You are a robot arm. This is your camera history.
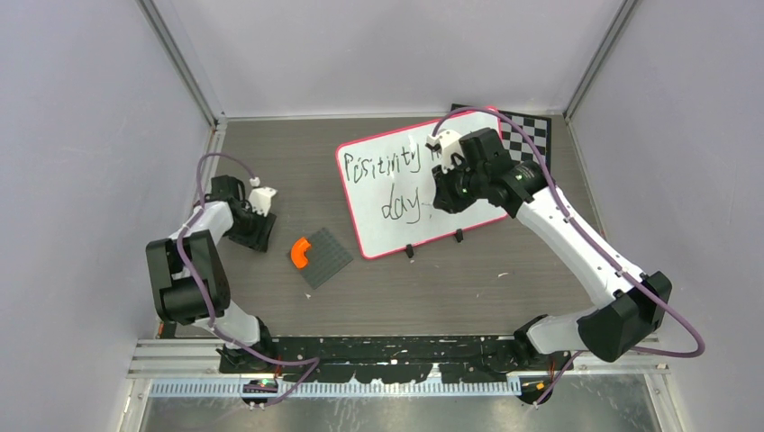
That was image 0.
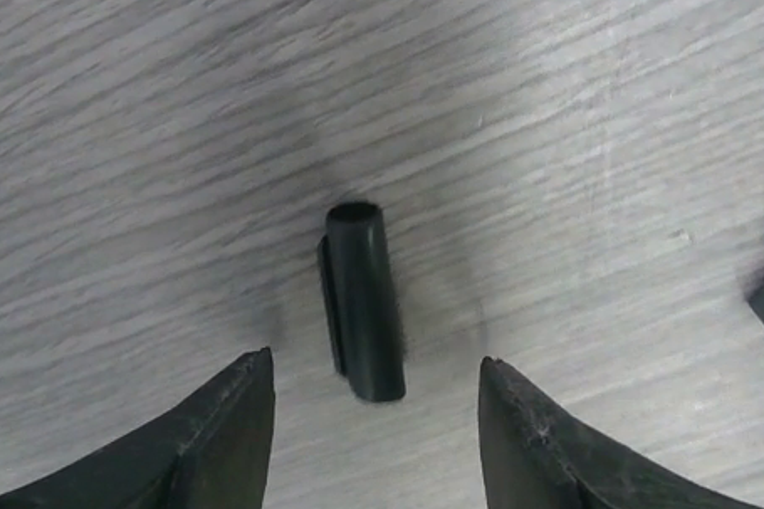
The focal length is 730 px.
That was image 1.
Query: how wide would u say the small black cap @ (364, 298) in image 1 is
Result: 1.5 cm
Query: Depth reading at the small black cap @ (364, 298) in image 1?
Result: 14.3 cm
